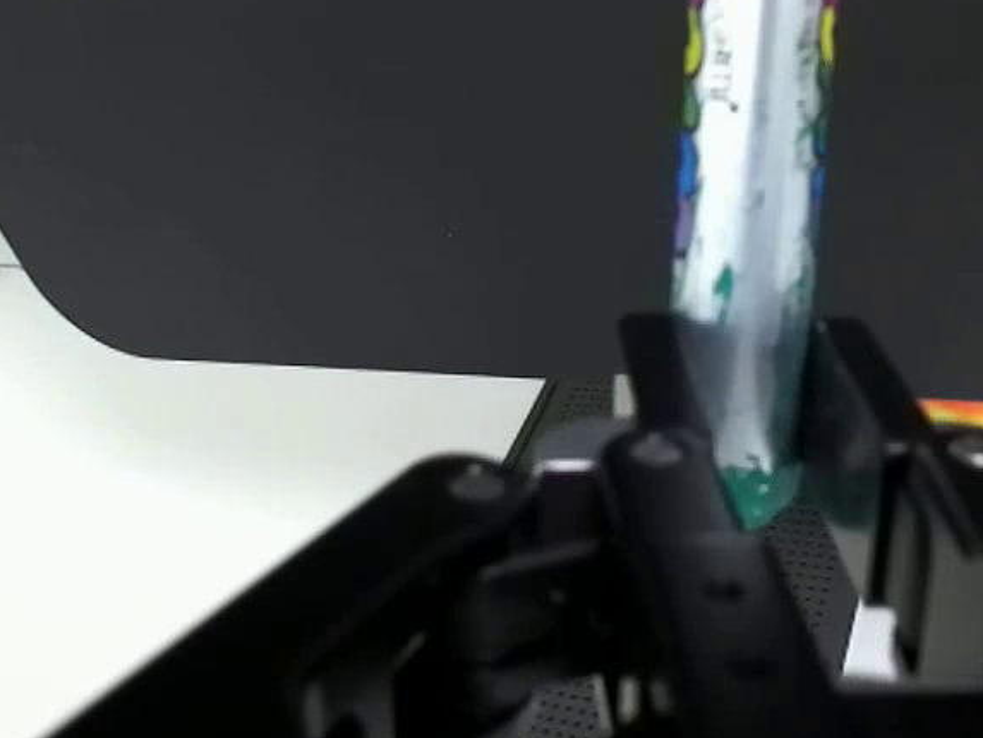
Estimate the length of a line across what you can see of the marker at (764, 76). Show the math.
Real size ≈ 1.8 cm
Opposite edges: (686, 72), (829, 81)
Apparent size = sqrt((829 - 686)^2 + (81 - 72)^2) = 143 px
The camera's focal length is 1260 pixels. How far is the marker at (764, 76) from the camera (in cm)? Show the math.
Distance from the camera = focal length * real size / apparent size = 1260 * 1.8 / 143 = 15.9 cm
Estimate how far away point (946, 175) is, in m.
0.41
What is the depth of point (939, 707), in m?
0.09
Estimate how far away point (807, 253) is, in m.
0.16
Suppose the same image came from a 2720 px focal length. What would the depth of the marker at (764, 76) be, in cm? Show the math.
Distance from the camera = focal length * real size / apparent size = 2720 * 1.8 / 143 = 34.2 cm
